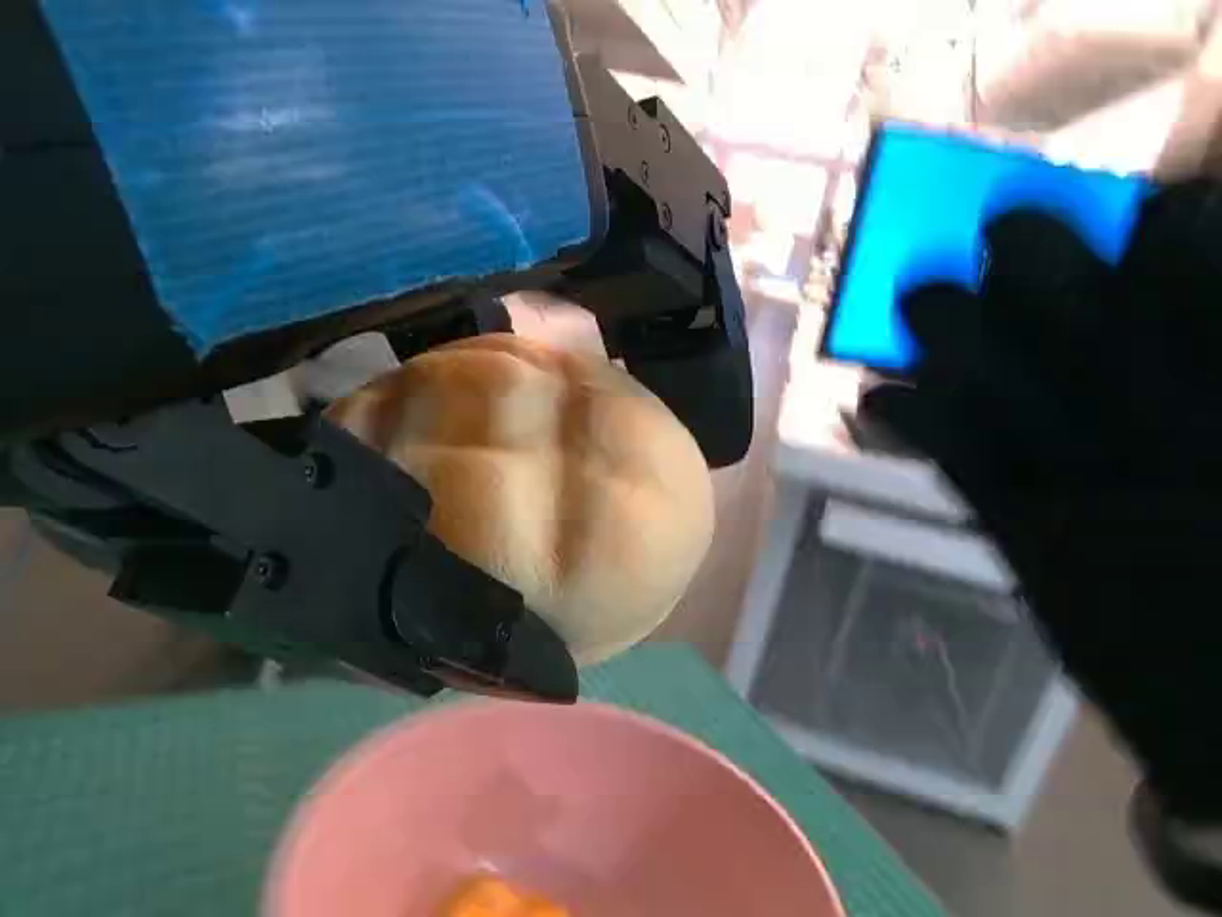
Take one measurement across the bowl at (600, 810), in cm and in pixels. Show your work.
Physical span ≈ 19.0 cm
Edges: (298, 809), (779, 809)
Span in pixels = 779 − 298 = 481 px
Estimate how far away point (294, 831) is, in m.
0.247
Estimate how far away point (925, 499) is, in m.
1.007
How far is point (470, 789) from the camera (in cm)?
32.0
